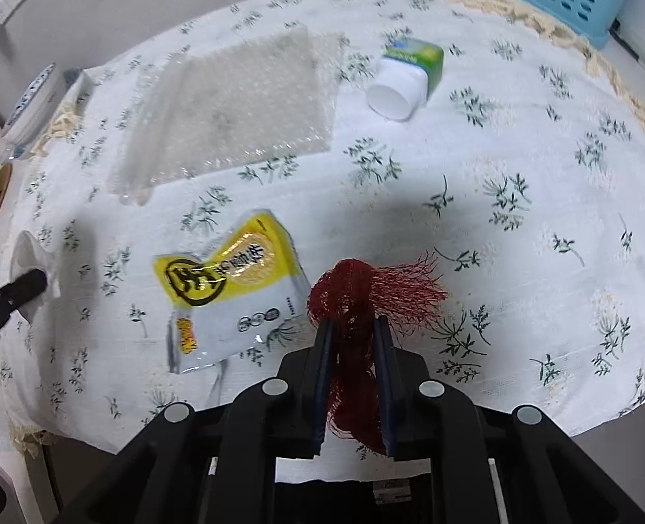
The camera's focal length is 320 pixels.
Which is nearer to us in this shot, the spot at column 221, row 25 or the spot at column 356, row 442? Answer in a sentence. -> Of the spot at column 221, row 25 and the spot at column 356, row 442, the camera is closer to the spot at column 356, row 442.
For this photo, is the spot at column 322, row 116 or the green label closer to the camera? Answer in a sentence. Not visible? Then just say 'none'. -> Of the spot at column 322, row 116 and the green label, the lower depth value goes to the green label.
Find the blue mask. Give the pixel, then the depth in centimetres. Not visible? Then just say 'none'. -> none
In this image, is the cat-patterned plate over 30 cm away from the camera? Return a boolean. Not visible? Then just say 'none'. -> none
